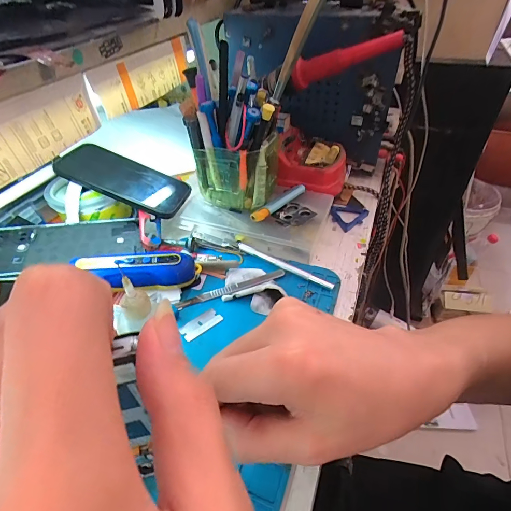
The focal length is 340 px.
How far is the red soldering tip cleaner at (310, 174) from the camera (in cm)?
45.8
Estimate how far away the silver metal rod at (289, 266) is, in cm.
36.2
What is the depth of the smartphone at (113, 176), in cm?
40.0
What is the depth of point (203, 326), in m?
0.313
